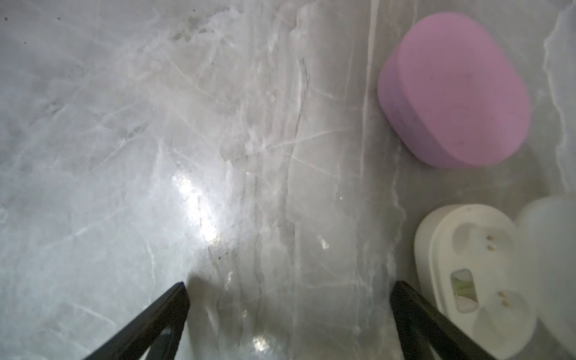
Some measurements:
To place the open white charging case located at (467, 280) at the horizontal centre of the image, should we move it left or right?
=> left
Gripper should close in on the open white charging case located at (467, 280). Down or up in the image?
=> up
Looking at this image, would you say the shut lilac case located at (454, 90) sits more than 6 cm from the gripper's fingertips in a direct line?
=> Yep.
